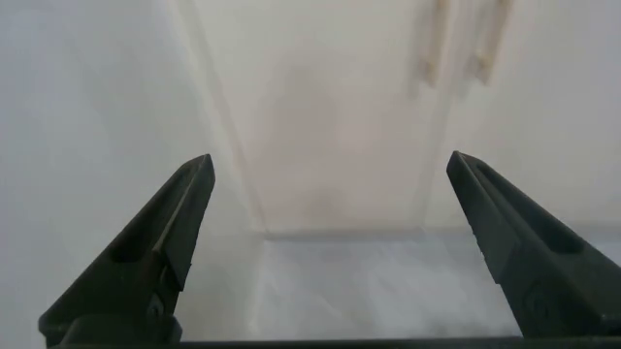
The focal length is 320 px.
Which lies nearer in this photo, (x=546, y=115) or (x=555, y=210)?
(x=546, y=115)

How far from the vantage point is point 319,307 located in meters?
0.848

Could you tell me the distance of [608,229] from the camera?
0.771 m

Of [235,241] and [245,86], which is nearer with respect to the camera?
[245,86]

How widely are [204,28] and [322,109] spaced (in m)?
0.226

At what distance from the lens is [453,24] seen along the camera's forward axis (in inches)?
17.66

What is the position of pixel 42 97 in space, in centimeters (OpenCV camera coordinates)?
(-24.2, -7.4, 28.7)

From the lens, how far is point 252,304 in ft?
2.742

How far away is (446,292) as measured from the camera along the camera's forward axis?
0.837 metres

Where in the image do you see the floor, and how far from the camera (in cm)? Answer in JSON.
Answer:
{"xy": [369, 290], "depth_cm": 86.2}

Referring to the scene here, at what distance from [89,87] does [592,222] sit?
1.031m

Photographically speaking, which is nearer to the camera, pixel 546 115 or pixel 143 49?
pixel 143 49

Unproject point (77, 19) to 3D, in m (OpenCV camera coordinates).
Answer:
(-0.229, -0.158, 0.313)

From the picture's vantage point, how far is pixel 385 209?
29.40 inches

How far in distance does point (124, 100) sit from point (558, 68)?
62.5 cm

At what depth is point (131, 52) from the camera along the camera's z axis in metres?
0.378

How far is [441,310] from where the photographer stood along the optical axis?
807mm

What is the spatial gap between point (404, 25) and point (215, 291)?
57.8 centimetres
